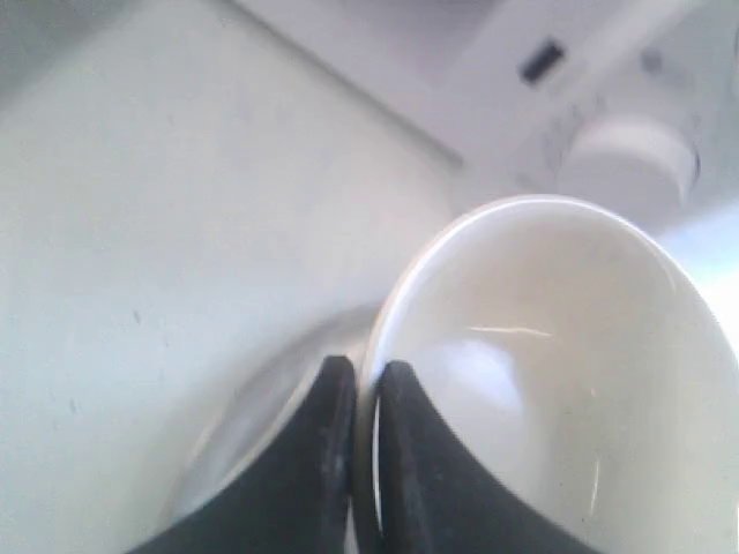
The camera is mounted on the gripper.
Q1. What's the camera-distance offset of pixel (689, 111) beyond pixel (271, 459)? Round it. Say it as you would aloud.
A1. eleven centimetres

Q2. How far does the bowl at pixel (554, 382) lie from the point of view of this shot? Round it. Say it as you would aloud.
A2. eighteen centimetres

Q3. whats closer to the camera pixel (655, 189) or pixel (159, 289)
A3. pixel (655, 189)

